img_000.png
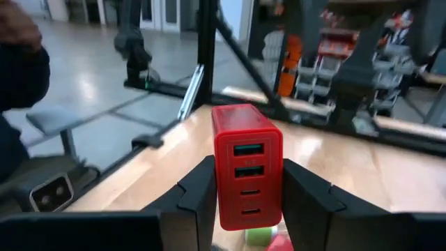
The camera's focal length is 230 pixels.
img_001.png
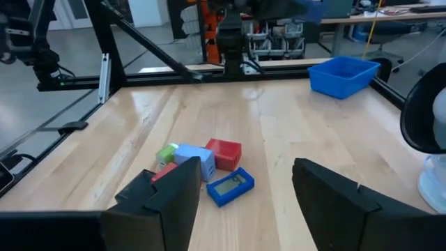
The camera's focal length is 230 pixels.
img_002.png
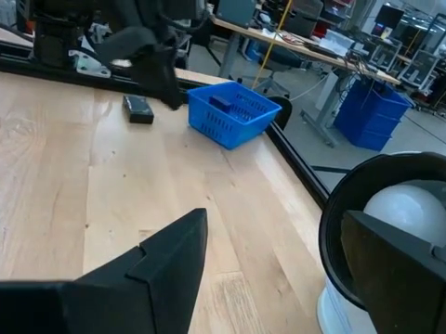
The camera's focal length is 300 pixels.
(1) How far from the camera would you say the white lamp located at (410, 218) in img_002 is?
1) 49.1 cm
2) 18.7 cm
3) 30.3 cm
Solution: 2
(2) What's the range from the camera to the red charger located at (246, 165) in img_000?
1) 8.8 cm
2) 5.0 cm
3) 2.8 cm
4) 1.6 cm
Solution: 1
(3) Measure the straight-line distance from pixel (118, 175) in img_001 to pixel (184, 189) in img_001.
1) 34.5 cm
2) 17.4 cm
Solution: 1
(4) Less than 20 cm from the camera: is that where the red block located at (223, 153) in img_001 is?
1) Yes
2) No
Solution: 2
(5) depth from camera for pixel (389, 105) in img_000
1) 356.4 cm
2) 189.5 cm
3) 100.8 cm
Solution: 2
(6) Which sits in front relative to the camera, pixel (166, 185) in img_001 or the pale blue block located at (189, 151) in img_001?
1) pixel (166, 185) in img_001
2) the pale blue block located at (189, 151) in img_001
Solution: 1
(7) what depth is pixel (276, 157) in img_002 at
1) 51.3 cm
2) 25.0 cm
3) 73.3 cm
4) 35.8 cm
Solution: 1
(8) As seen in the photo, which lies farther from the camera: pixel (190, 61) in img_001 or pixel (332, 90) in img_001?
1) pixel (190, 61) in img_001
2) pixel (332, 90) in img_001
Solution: 1
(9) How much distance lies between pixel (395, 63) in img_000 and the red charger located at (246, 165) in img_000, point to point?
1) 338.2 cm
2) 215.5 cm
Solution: 2
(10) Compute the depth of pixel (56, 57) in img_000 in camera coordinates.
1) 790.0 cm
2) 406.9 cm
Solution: 2
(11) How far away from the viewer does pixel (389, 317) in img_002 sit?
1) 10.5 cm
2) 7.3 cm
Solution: 2
